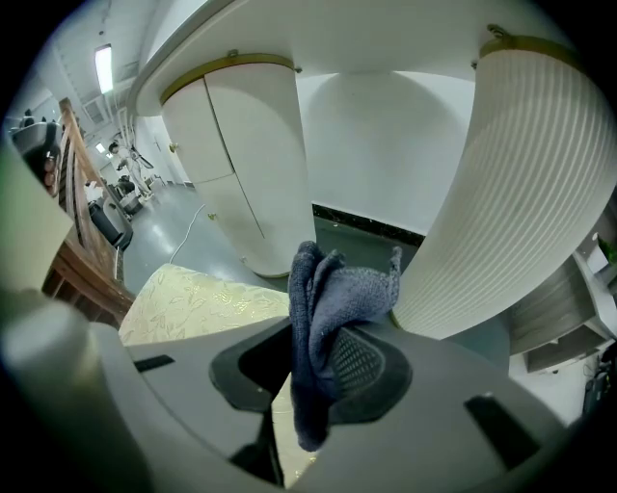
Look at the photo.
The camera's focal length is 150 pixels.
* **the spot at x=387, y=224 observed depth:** 69.1 cm.
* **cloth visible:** Yes.
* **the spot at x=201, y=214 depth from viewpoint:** 122.5 cm.
